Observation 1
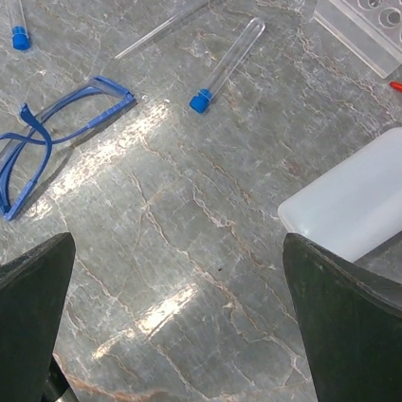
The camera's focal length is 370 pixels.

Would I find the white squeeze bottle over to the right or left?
right
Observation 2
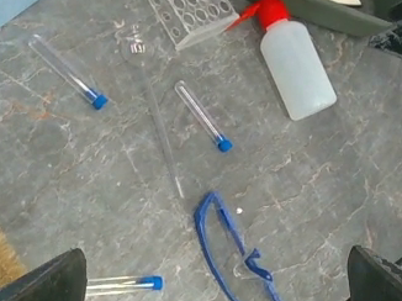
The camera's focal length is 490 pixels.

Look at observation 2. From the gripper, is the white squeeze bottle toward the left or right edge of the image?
right
